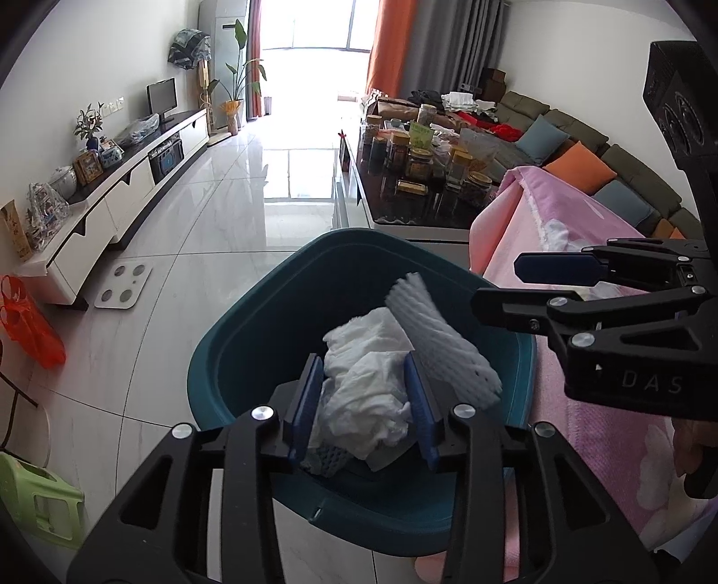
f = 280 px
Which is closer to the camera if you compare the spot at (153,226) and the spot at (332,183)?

The spot at (153,226)

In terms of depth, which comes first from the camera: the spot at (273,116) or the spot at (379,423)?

The spot at (379,423)

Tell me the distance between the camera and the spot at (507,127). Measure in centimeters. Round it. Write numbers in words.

One hundred ninety-two centimetres

